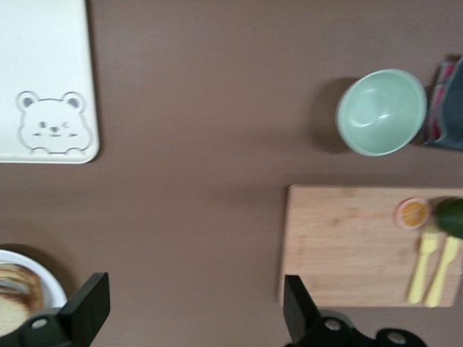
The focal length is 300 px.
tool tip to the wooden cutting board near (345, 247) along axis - 34.8 centimeters
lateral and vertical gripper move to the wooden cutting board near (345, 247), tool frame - 23.9 centimeters to the right / 11.2 centimeters down
